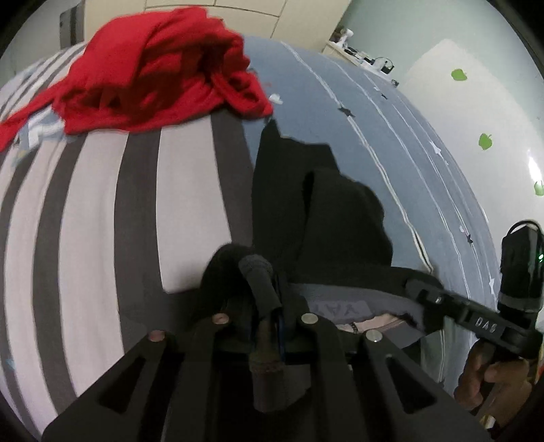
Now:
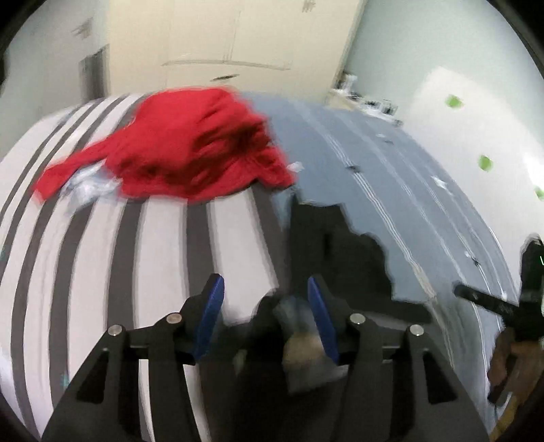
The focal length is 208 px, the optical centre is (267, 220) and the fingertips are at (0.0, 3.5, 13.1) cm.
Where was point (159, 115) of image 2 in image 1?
[108, 36]
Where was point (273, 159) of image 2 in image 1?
[247, 84]
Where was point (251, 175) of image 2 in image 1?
[216, 101]
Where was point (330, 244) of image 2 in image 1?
[313, 189]
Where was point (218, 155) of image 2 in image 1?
[171, 72]
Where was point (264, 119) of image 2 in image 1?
[236, 35]
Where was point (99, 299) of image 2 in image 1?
[28, 258]
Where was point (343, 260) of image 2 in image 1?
[329, 210]
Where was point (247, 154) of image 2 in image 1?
[213, 75]
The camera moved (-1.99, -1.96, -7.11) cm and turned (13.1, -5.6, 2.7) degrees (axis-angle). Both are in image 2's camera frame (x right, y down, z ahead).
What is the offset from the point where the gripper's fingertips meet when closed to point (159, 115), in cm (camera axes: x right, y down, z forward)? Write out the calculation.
In image 1: (108, 36)
Lens distortion: too large to triangulate
Depth by eye ≈ 23.3 cm
Right of the camera ≈ -15.0 cm
Down from the camera ≈ -14.4 cm
Offset = (right, down, depth) - fingertips = (-15.0, -14.4, 23.3) - (0.0, 3.5, 13.1) = (-15.0, -17.9, 10.2) cm
If I closed now, would that point be between the fingertips? no
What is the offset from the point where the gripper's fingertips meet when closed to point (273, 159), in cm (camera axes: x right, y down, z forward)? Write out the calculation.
In image 1: (247, 84)
Lens distortion: too large to triangulate
Depth by eye ≈ 34.6 cm
Right of the camera ≈ 1.0 cm
Down from the camera ≈ -10.4 cm
Offset = (right, down, depth) - fingertips = (1.0, -10.4, 34.6) - (0.0, 3.5, 13.1) = (1.0, -13.9, 21.5) cm
If I closed now, would that point be between the fingertips? no
